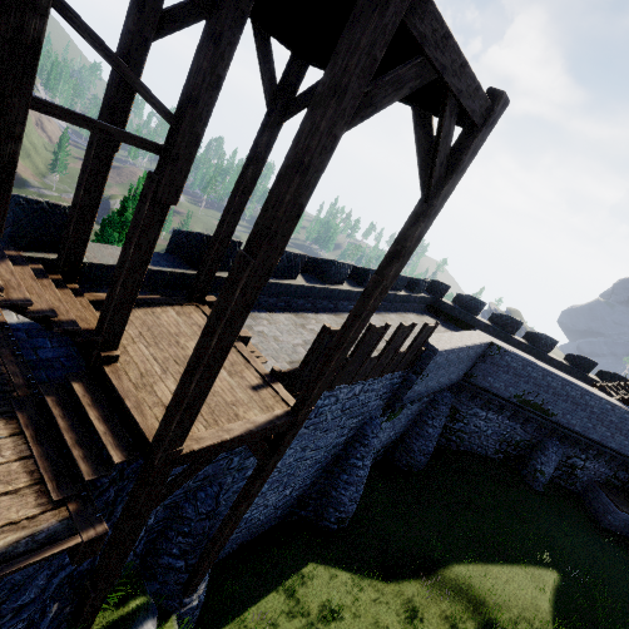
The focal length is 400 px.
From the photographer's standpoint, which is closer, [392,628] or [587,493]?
[392,628]

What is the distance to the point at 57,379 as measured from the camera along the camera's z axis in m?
6.35

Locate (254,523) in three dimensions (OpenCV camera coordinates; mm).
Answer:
(-2151, 7463, 14072)

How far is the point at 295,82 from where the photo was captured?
778cm

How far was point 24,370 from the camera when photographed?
610cm

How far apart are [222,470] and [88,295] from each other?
5072 mm

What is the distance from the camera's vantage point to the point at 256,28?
676cm

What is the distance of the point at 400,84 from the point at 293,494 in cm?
1459

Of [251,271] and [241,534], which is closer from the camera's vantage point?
[251,271]

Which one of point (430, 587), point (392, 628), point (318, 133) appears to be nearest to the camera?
point (318, 133)

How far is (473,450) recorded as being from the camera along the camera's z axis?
2532cm

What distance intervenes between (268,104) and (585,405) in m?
24.8

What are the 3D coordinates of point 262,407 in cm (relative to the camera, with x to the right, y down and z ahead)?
(-97, 173, 729)

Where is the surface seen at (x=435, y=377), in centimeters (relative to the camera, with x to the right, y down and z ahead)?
(520, 278, 1757)

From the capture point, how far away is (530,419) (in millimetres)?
24169

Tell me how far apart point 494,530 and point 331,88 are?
73.8 ft

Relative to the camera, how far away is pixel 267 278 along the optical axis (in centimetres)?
436

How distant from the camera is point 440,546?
58.8 feet

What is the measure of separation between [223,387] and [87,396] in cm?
225

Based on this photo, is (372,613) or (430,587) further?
(430,587)

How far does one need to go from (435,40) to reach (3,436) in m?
6.89

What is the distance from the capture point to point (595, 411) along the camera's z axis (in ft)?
78.6

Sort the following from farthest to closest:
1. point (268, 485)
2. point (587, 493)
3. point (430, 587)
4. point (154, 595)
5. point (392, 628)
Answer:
point (587, 493) → point (430, 587) → point (392, 628) → point (268, 485) → point (154, 595)
